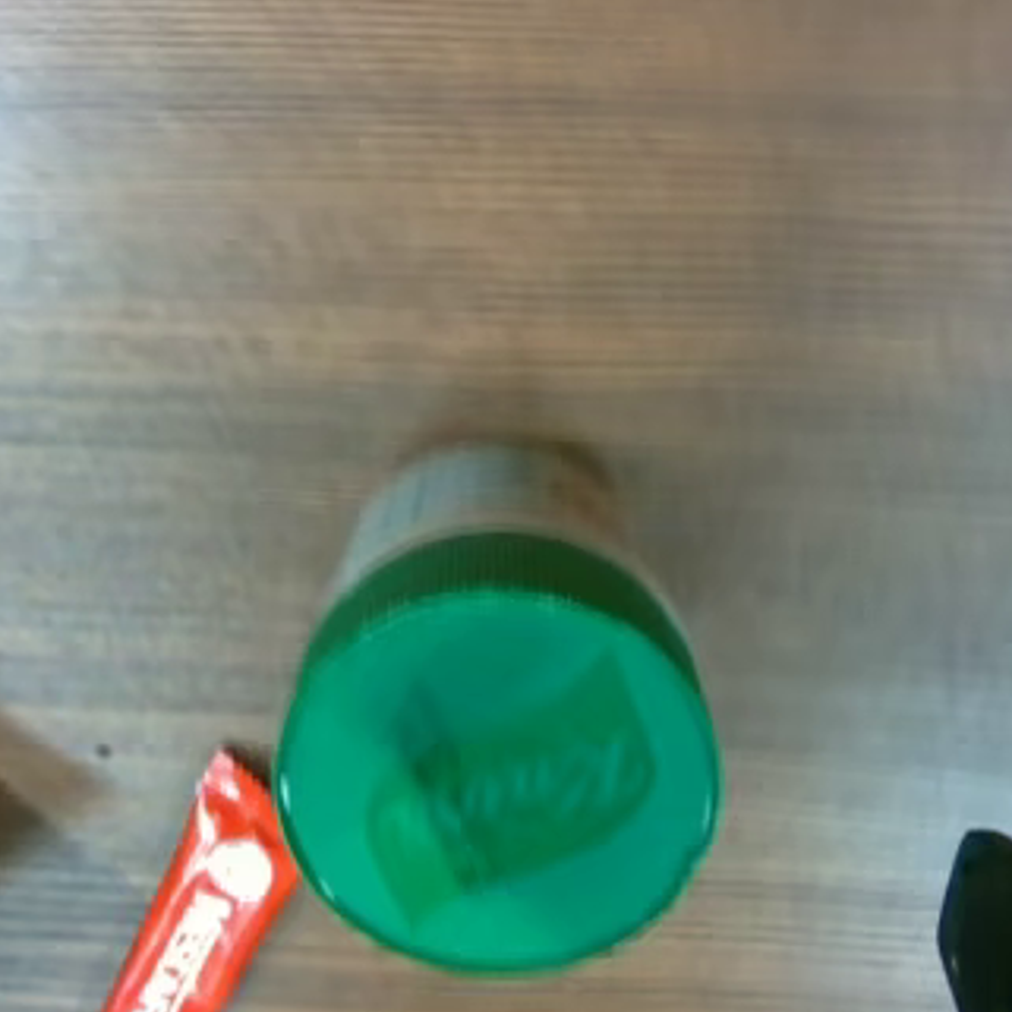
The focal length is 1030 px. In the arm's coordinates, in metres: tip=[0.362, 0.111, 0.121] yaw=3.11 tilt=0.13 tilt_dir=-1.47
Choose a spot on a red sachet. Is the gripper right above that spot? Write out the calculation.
Red sachet: at (231, 878)
Going straight down, the gripper lands at: (458, 646)
Gap right in the picture ≈ -0.055 m
Gap up in the picture ≈ -0.097 m
Picture right, in the arm's axes = (cos(yaw), sin(yaw)) = (cos(3.11), sin(3.11)) = (-1.000, 0.032)
Picture up, in the arm's axes = (-sin(yaw), cos(yaw)) = (-0.032, -1.000)
Move = gap right * picture right + gap up * picture up = -0.055 * (-1.000, 0.032) + (-0.097) * (-0.032, -1.000) = (0.058, 0.095) m
Target = tip + move = (0.362, 0.111) + (0.058, 0.095) = (0.420, 0.206) m
Length of the move = sqrt(0.058^2 + 0.095^2) = 0.111 m
Lined up (within 0.02 m)? 0.111 >= 0.02, so no
